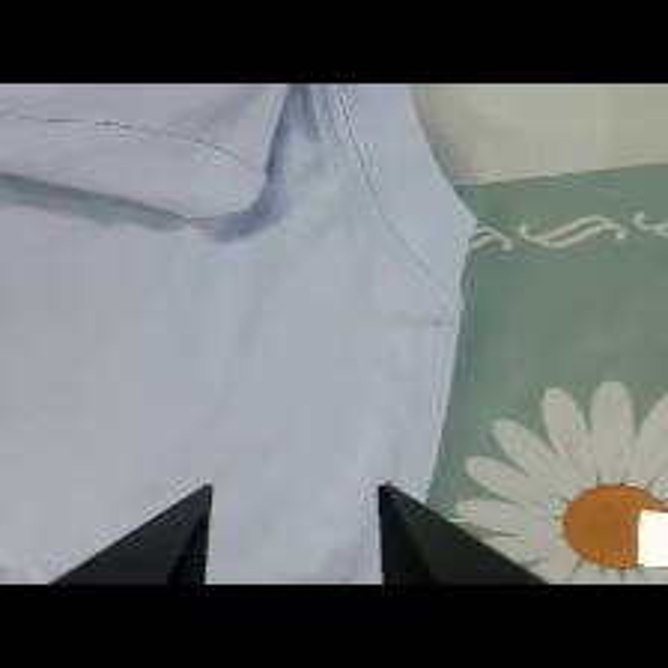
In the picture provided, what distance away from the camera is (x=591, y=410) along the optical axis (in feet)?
0.85

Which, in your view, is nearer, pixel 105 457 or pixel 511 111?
pixel 511 111

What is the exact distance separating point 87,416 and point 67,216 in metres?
0.10

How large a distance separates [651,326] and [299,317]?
0.13 m

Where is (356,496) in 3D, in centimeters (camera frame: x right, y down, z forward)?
(3.0, 5.7, 31.1)

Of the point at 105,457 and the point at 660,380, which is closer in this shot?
the point at 660,380

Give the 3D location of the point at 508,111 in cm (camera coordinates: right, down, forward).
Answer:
(7.3, -8.7, 22.8)

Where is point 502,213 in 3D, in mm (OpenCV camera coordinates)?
(75, -56, 242)

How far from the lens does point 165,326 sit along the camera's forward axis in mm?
307

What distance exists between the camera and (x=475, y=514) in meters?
0.29

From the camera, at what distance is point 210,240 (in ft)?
0.93

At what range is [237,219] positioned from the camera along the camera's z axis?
0.28 metres

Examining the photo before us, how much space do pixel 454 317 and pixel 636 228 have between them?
0.07 meters

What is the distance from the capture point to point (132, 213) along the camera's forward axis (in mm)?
289

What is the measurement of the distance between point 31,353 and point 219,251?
0.12m

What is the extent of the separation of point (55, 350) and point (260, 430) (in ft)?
0.36

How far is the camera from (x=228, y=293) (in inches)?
11.44

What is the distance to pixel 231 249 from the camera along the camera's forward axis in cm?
28.2

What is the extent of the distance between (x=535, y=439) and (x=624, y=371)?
0.04 m

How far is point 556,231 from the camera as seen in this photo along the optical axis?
0.24m
